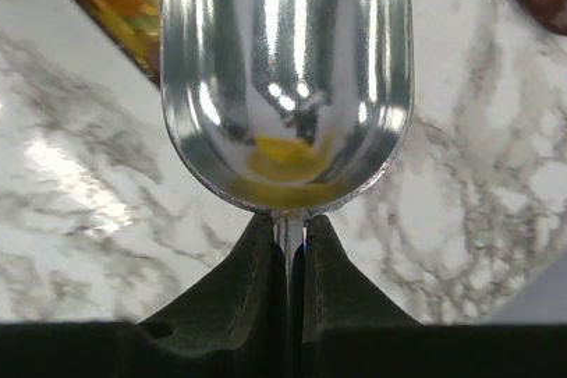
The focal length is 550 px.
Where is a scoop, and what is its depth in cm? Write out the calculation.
Position in the image: (287, 43)
Edge pixels: (162, 39), (410, 39)
Span in pixels = 410 - 162 = 248 px
Actual span ≈ 5.6 cm
Distance from the camera = focal length · actual span / span in pixels = 550 · 5.6 / 248 = 12.4 cm
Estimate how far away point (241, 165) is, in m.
0.12
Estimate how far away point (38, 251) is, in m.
0.31
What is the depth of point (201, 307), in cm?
8.3
